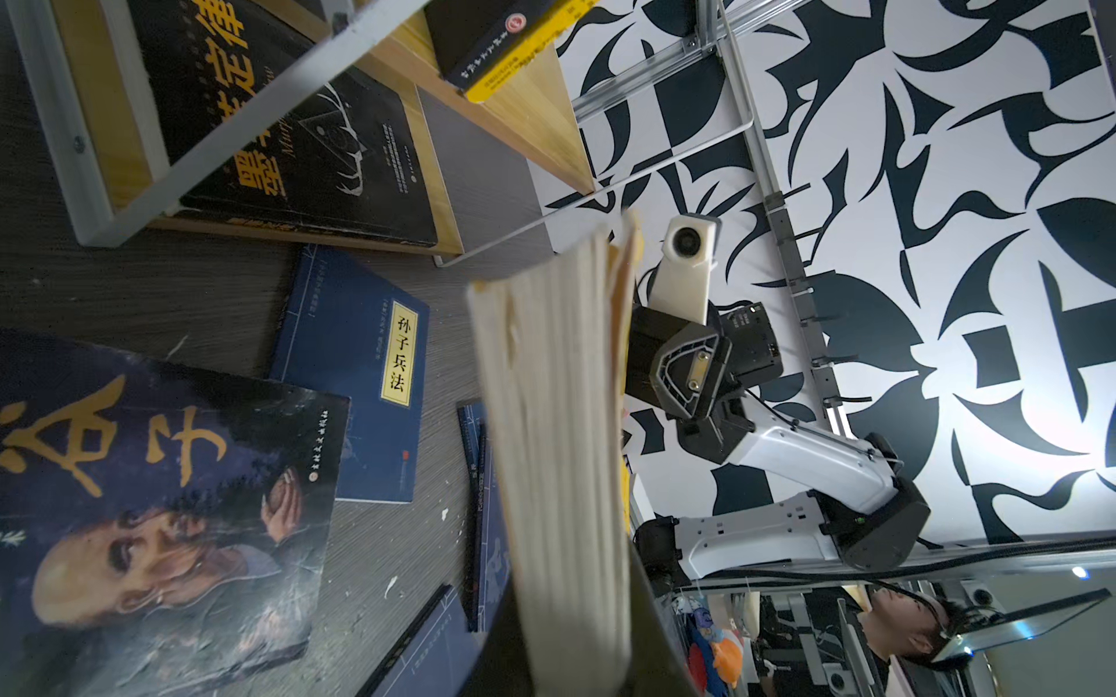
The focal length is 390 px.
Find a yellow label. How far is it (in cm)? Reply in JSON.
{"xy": [404, 318], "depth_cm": 38.3}
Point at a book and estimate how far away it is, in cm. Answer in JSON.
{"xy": [168, 470], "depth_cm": 19.2}
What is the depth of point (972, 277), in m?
0.669
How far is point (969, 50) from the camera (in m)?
0.635
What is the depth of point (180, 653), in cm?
18.7
